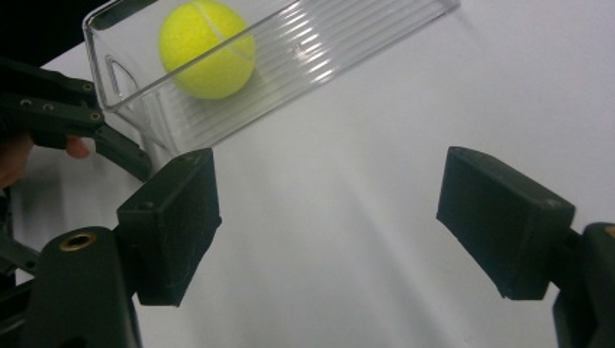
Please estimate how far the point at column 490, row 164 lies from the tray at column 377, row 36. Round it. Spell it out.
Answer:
nineteen centimetres
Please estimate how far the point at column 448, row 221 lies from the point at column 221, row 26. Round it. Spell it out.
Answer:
nineteen centimetres
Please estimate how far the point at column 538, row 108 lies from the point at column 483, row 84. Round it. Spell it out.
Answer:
four centimetres
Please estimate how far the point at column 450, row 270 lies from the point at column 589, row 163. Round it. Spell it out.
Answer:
ten centimetres
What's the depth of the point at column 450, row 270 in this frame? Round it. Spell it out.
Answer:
seventeen centimetres
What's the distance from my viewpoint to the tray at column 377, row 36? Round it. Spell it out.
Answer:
twenty-five centimetres
